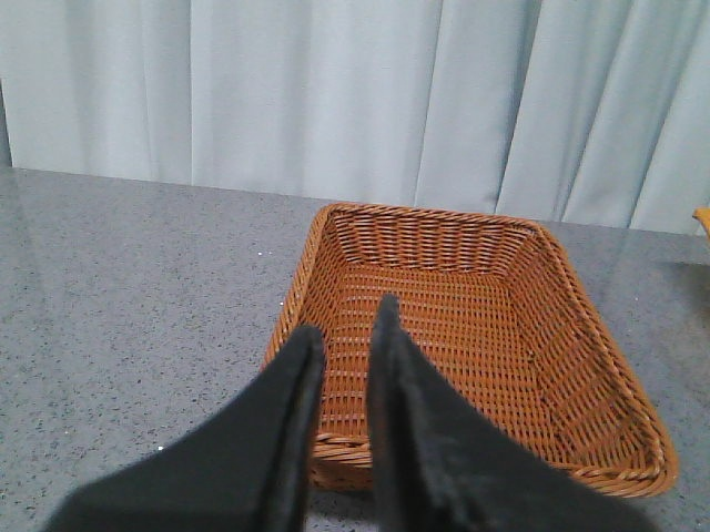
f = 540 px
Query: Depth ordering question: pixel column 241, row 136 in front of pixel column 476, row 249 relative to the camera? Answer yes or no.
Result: No.
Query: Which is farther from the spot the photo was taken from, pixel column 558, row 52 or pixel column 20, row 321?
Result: Pixel column 558, row 52.
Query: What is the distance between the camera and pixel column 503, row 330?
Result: 19.5 inches.
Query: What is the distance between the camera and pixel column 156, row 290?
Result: 20.8 inches.
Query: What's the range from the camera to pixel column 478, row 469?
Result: 2.6 inches.
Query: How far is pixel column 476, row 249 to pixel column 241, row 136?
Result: 14.0 inches.
